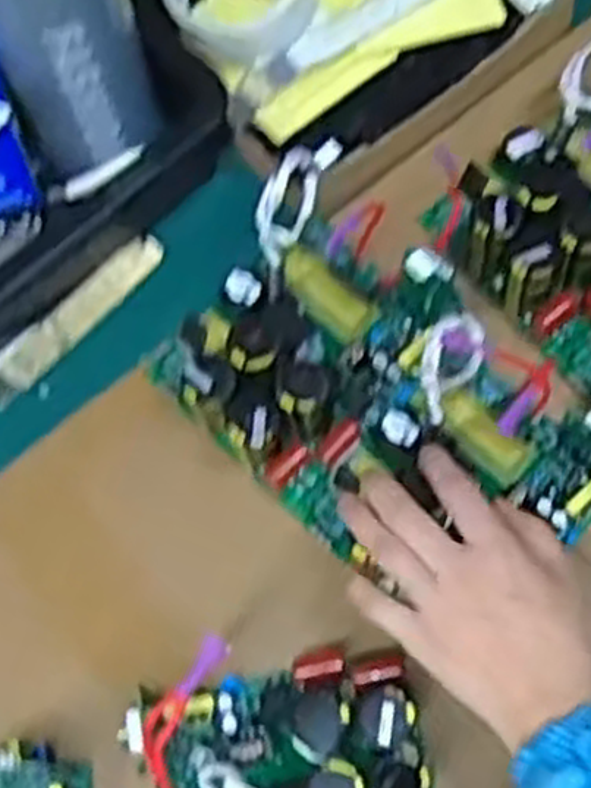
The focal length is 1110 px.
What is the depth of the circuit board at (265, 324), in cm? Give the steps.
Opposite edges: (315, 158), (166, 391)
Real size ≈ 15.2 cm
Size in the image = sqrt((315 - 166)^2 + (391 - 158)^2) = 277 px
Distance from the camera = focal length * real size / size in the image = 1110 * 15.2 / 277 = 60.9 cm
